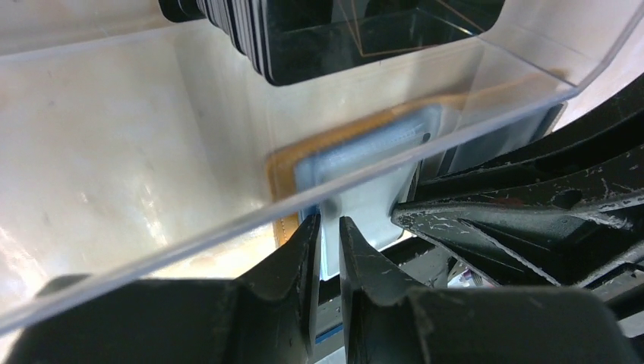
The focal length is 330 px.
**Question:** Not the pixel distance, the real one: how far is the surface at x=250, y=20 from the surface at x=260, y=111? No need to be exact. Reply in plain English.
**Answer:** The segment joining the surface at x=250, y=20 and the surface at x=260, y=111 has a length of 0.06 meters.

**Question:** How much distance separates the camera from the surface at x=250, y=20? No need to be exact. Reply in plain English.
**Answer:** The surface at x=250, y=20 appears at a camera distance of 0.05 meters.

**Question:** Judging from the image, how far is the surface at x=18, y=94 from the surface at x=372, y=264? No need to be exact. Reply in plain English.
**Answer:** The straight-line distance between the surface at x=18, y=94 and the surface at x=372, y=264 is 0.09 meters.

**Question:** Depth comparison between the surface at x=574, y=283 and the surface at x=237, y=73: which is farther? Reply in plain English.
**Answer:** Between the surface at x=574, y=283 and the surface at x=237, y=73, the more distant from the lens is the surface at x=574, y=283.

**Question:** Could you estimate how far the surface at x=119, y=212 is from the camera? No need to be exact. Reply in plain English.
**Answer:** Relative to the camera, the surface at x=119, y=212 sits at a depth of 0.10 meters.

**Question:** Calculate the distance from the surface at x=237, y=73 to the surface at x=119, y=212. No need to be exact. Reply in plain English.
**Answer:** A straight line from the surface at x=237, y=73 to the surface at x=119, y=212 would be 0.06 meters long.

**Question:** How far is the surface at x=260, y=111 from me, looking through this camera? No need to be exact. Reply in plain English.
**Answer:** The estimated depth of the surface at x=260, y=111 from the camera is 0.10 meters.

